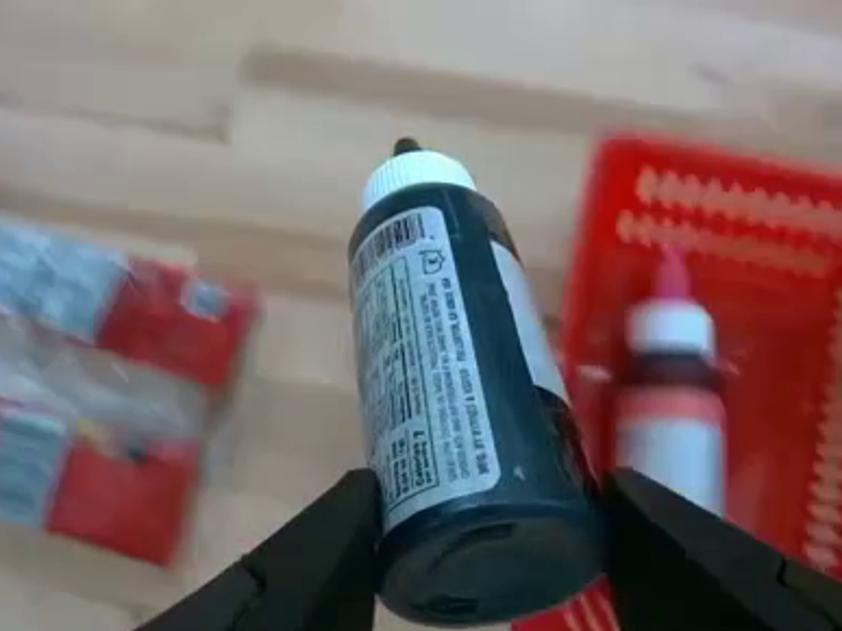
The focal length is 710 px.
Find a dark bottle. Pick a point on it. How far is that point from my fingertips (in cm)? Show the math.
Where the fingertips would meet: at (508, 507), depth ≈ 10.9 cm
Dark bottle: at (462, 414), depth ≈ 10.5 cm
Ahead = object depth − fingertip depth = 10.5 − 10.9 = -0.4 cm
Right of the fingertips ≈ -0.7 cm
Down from the fingertips ≈ -1.4 cm
Distance = √(ahead² + right² + down²) = √((-0.4)² + (-0.7)² + (-1.4)²) = 1.6 cm
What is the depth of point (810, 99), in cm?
27.7
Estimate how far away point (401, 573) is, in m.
0.10
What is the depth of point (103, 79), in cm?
28.4
